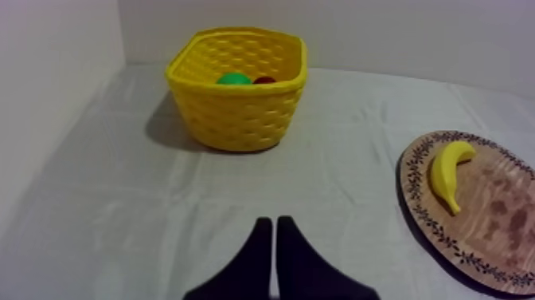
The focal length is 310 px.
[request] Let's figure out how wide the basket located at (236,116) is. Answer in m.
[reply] Roughly 0.170m.
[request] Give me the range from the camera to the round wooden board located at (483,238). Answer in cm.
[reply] It's about 29.5cm away.
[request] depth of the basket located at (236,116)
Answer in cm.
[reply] About 38.5cm from the camera.
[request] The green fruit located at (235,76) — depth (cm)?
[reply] Around 47.9cm.
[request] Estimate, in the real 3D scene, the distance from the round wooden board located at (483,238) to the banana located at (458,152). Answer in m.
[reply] It comes to 0.147m.
